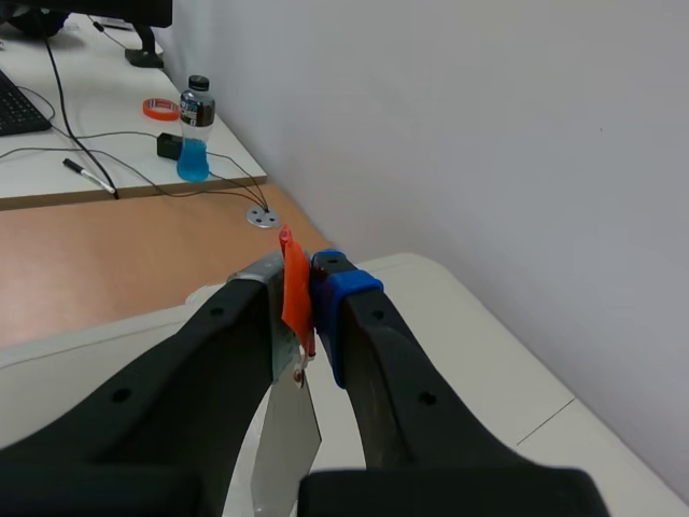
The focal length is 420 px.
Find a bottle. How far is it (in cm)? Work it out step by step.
Location: (197, 102)
Opposite edges: (193, 181), (199, 76)
Span in the image = √((199 − 193)² + (181 − 76)²) = 105 px
Actual span ≈ 22.4 cm
Distance = focal length × actual span ÷ span in the image = 420 × 22.4 ÷ 105 = 89.6 cm
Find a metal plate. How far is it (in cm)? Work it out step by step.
Location: (259, 218)
Opposite edges: (246, 213), (279, 223)
Span in the image = √((279 − 246)² + (223 − 213)²) = 34 px
Actual span ≈ 7.4 cm
Distance = focal length × actual span ÷ span in the image = 420 × 7.4 ÷ 34 = 91.4 cm
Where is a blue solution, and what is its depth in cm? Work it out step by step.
Location: (192, 164)
Opposite edges: (193, 139), (193, 181)
Span in the image = 181 − 139 = 42 px
Actual span ≈ 9.1 cm
Distance = focal length × actual span ÷ span in the image = 420 × 9.1 ÷ 42 = 91.0 cm
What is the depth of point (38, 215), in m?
0.73
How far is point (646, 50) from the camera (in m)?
0.42
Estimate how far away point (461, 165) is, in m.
0.62
